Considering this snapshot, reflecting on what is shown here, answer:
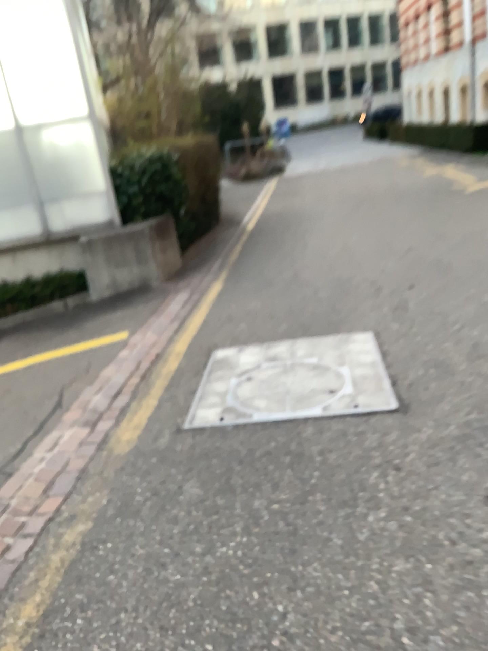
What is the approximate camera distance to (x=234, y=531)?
6.64ft

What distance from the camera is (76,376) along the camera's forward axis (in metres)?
3.71

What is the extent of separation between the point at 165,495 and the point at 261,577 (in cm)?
64

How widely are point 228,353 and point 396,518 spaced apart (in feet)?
6.23

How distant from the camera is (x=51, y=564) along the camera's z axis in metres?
2.03

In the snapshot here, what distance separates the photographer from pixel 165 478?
2424 millimetres

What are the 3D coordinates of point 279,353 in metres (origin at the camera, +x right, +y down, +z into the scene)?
(0.24, 0.23, 3.53)

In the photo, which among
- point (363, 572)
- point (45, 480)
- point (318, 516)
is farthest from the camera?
point (45, 480)

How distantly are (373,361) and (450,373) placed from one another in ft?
1.47

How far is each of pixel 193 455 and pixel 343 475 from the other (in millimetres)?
723

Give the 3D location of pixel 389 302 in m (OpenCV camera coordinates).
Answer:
(1.11, -0.12, 4.18)

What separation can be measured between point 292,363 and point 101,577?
1.75 metres

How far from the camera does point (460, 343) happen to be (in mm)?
3254

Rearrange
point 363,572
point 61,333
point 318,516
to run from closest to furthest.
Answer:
1. point 363,572
2. point 318,516
3. point 61,333

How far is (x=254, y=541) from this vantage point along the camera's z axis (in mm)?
1957

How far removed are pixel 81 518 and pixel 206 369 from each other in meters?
1.40

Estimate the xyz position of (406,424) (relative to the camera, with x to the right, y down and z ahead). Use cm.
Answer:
(75, 49, 252)

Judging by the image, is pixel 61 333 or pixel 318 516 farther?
pixel 61 333

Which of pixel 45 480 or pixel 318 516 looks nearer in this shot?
pixel 318 516

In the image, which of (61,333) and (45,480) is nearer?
(45,480)

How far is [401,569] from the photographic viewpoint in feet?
5.69

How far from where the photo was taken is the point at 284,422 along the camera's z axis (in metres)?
2.72

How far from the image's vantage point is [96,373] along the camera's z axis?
3.66 metres
